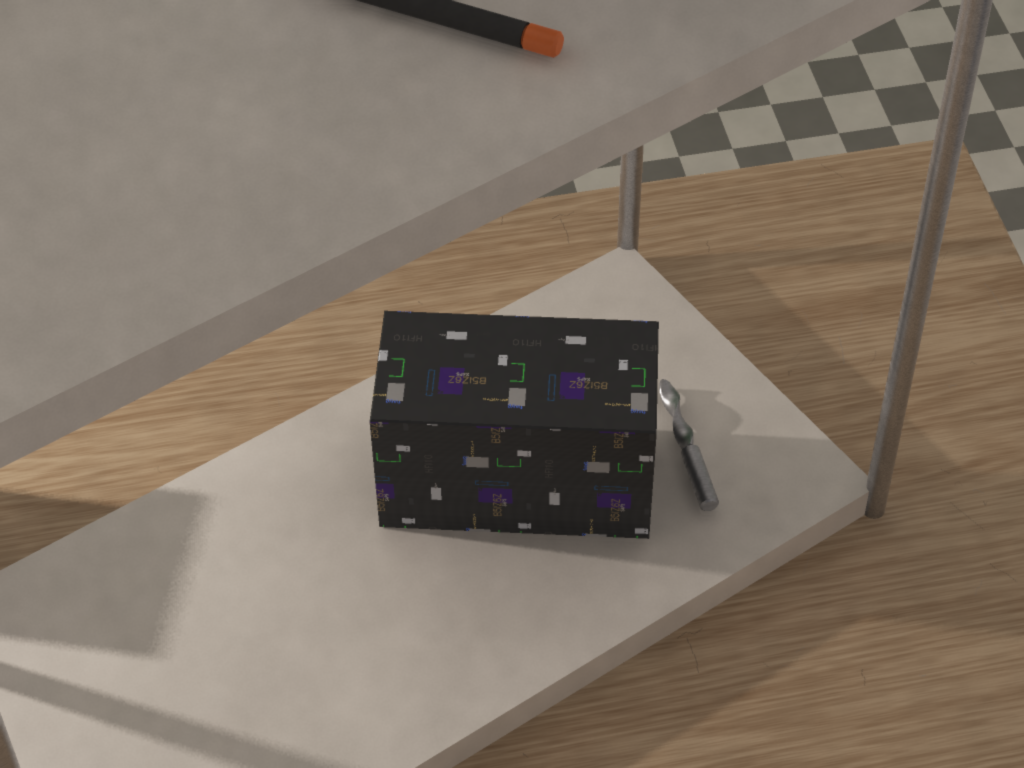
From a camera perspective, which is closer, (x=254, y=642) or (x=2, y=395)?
(x=2, y=395)

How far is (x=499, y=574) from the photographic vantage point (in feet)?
3.052

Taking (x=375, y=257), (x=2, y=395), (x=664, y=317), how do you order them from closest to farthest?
(x=2, y=395) → (x=375, y=257) → (x=664, y=317)

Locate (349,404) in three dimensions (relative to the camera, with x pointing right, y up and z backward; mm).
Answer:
(-76, -10, -994)

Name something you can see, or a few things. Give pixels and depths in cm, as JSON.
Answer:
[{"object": "box", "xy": [515, 424], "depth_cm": 88.7}]

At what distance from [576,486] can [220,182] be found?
31.0cm

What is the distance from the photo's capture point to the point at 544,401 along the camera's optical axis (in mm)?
895

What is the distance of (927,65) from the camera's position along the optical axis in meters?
2.385

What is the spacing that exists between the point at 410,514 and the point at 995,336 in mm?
312

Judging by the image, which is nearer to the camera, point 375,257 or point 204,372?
point 375,257

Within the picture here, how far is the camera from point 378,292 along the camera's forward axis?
106.4 cm

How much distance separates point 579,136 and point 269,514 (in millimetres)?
348

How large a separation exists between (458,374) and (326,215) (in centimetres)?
27.3

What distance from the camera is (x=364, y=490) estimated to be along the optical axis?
0.961m

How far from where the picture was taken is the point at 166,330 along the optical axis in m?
0.609

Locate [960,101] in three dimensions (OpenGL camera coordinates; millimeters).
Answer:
(164, 103, -775)

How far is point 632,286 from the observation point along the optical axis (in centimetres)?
104.1

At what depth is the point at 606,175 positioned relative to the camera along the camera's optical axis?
227.5 cm
